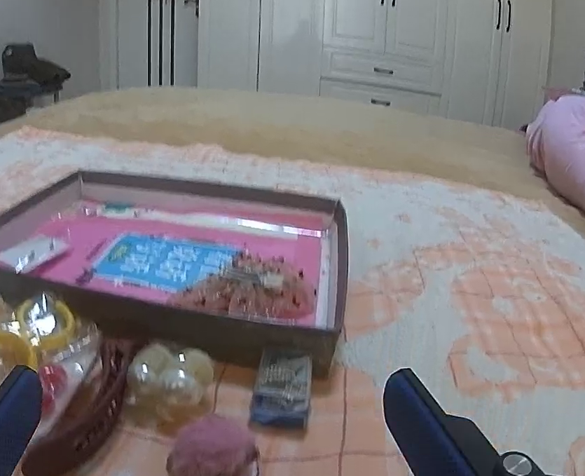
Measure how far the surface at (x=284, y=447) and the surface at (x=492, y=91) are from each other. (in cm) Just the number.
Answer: 288
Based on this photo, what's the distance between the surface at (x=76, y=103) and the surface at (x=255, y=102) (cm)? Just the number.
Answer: 57
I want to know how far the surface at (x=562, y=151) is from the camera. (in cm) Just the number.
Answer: 75
